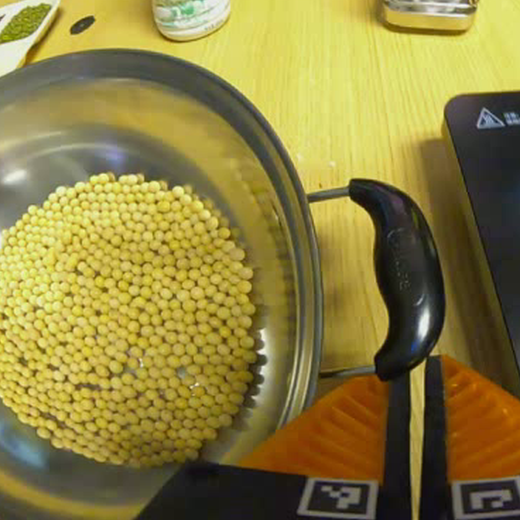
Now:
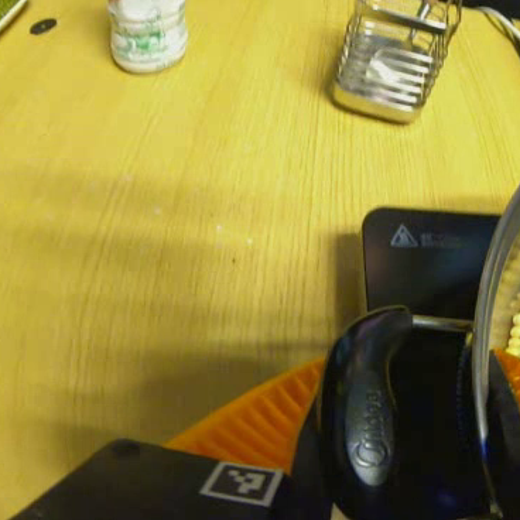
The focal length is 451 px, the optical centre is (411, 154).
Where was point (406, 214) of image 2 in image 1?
[485, 97]
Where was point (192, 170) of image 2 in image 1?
[262, 109]
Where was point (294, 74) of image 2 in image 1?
[341, 8]
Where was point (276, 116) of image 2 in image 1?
[333, 49]
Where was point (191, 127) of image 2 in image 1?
[252, 73]
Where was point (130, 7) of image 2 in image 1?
out of view
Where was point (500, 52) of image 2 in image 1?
out of view
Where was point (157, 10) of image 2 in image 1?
out of view
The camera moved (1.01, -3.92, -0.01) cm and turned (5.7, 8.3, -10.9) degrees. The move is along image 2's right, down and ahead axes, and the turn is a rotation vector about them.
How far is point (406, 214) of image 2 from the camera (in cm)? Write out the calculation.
Same point in image 1: (485, 97)
Lens distortion: too large to triangulate
Estimated depth ≈ 22.5 cm
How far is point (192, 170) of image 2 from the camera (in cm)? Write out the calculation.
Same point in image 1: (262, 109)
Lens distortion: too large to triangulate
Estimated depth ≈ 26.8 cm
